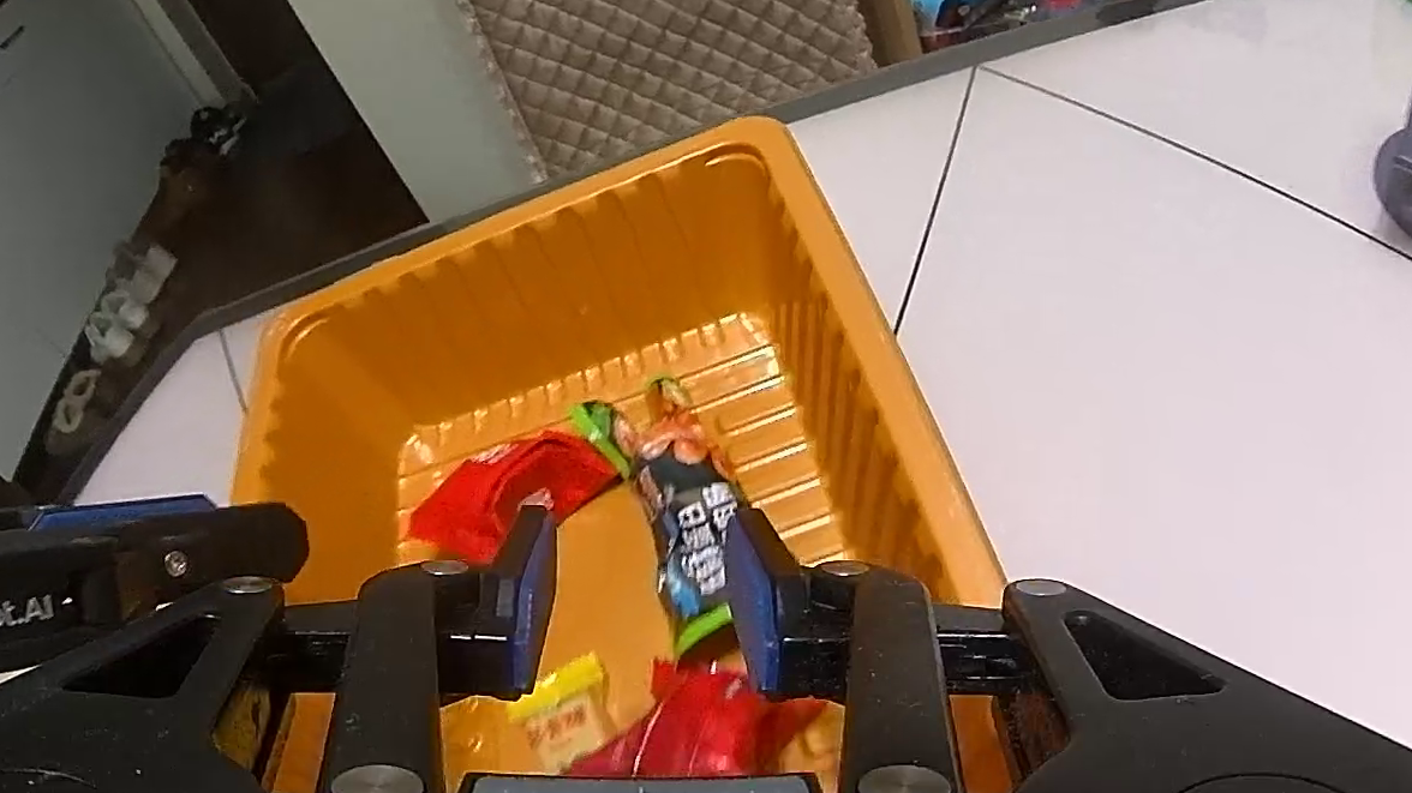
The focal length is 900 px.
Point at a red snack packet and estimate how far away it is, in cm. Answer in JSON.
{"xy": [557, 472], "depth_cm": 30.3}
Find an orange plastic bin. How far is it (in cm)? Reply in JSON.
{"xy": [704, 260], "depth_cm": 33.5}
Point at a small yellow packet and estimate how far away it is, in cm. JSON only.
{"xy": [564, 715], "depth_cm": 24.3}
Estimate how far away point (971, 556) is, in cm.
17.9
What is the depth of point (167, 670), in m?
0.076
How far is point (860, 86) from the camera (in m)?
0.429
